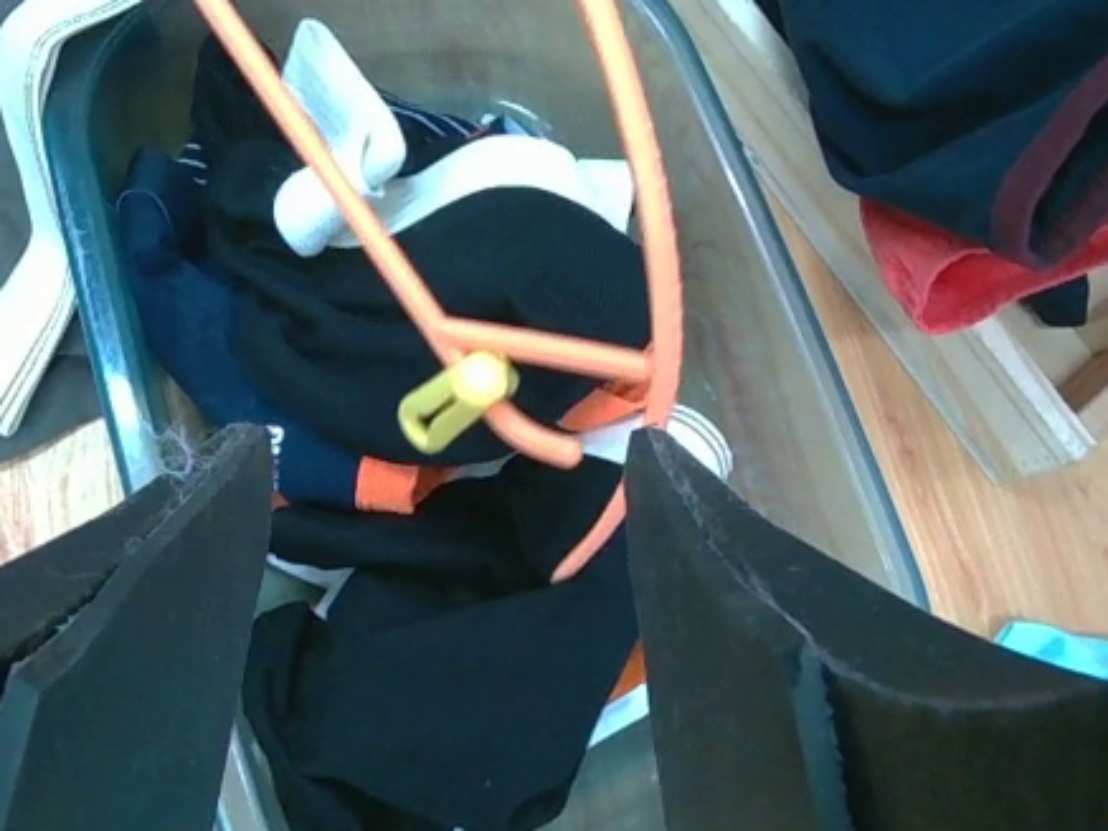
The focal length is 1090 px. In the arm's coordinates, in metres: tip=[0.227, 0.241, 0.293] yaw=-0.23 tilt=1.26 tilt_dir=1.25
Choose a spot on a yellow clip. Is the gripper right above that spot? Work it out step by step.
Yellow clip: pixel (437, 409)
Spot straight below the gripper: (265, 636)
Offset right in the image ≈ 0.029 m
Offset up in the image ≈ 0.047 m
Image right, in the arm's axes = (cos(yaw), sin(yaw)) = (cos(-0.23), sin(-0.23)) = (0.974, -0.228)
Image up, in the arm's axes = (-sin(yaw), cos(yaw)) = (0.228, 0.974)
Move = offset right · image right + offset up · image up = 0.029 · (0.974, -0.228) + 0.047 · (0.228, 0.974) = (0.039, 0.039) m
New position = tip + move = (0.227, 0.241) + (0.039, 0.039) = (0.266, 0.280) m
Length of the move = √(0.039² + 0.039²) = 0.055 m
Lined up (within 0.02 m)? 0.055 ≥ 0.02, so no
